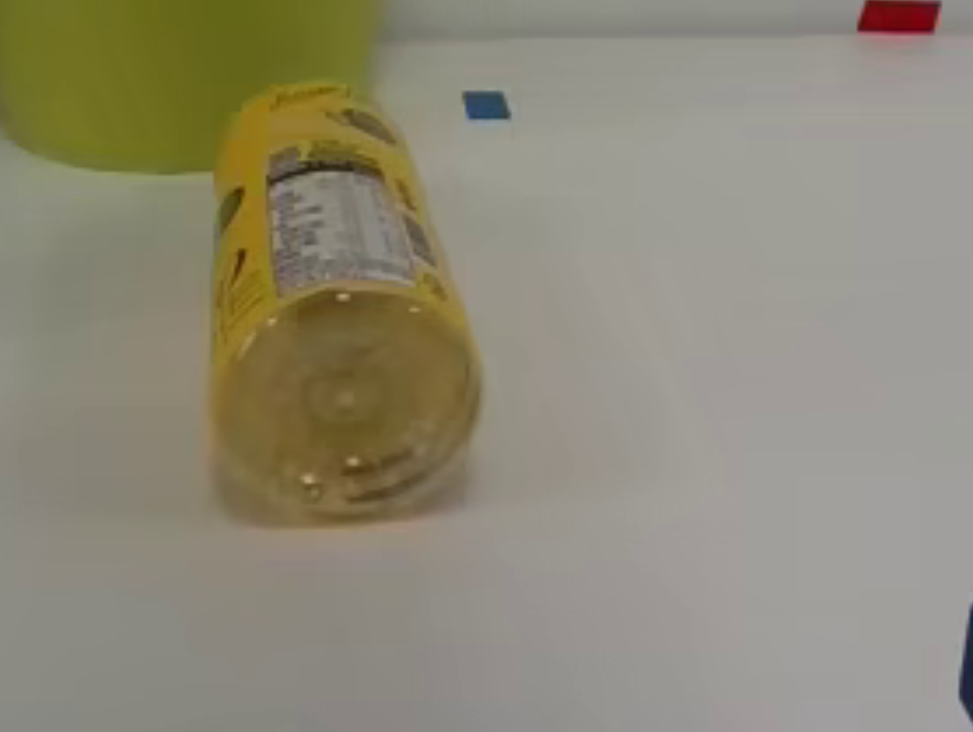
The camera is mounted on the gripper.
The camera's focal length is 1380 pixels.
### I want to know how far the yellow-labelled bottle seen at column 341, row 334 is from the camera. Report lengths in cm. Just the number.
30.7

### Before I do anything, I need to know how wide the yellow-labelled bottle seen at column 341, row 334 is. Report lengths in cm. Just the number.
5.8

